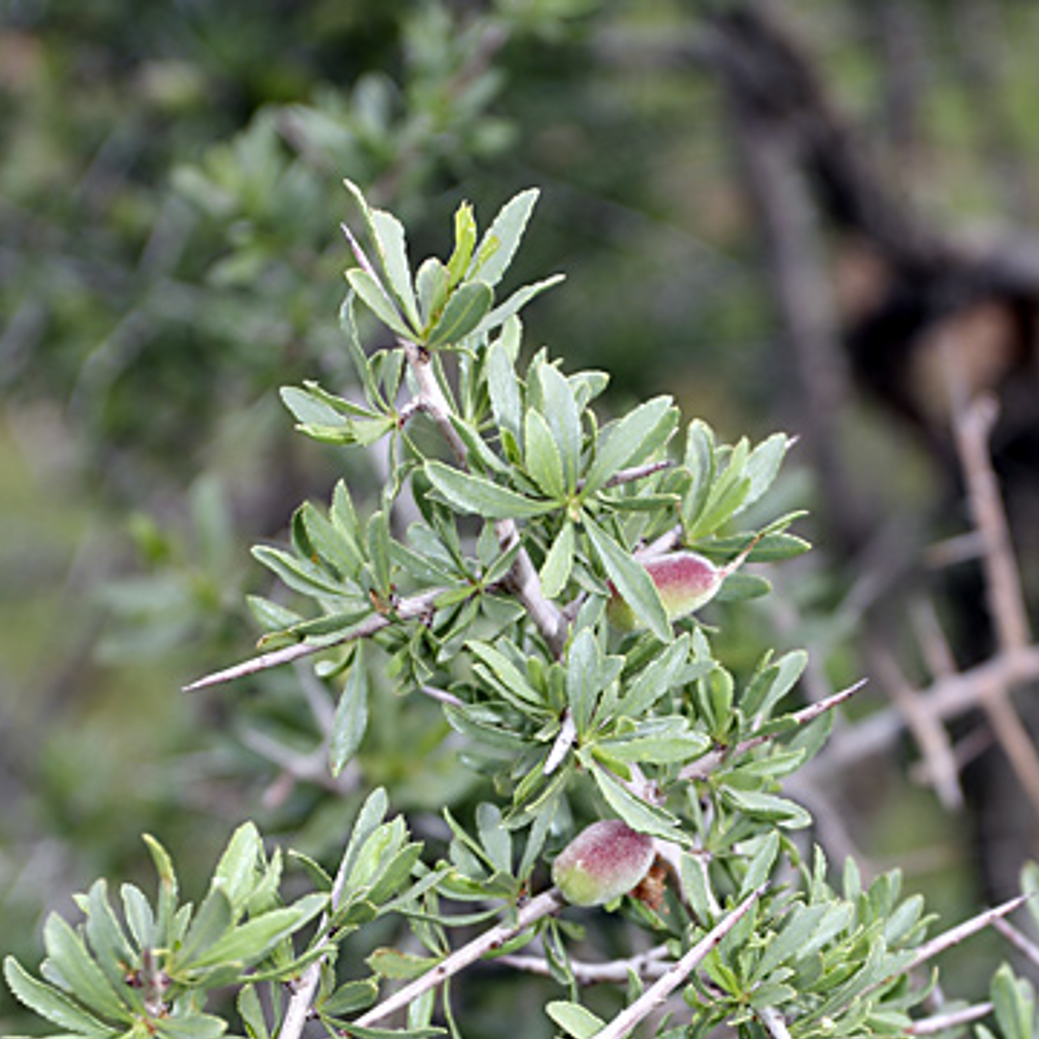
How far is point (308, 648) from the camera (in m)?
0.643
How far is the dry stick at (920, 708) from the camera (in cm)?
79.8
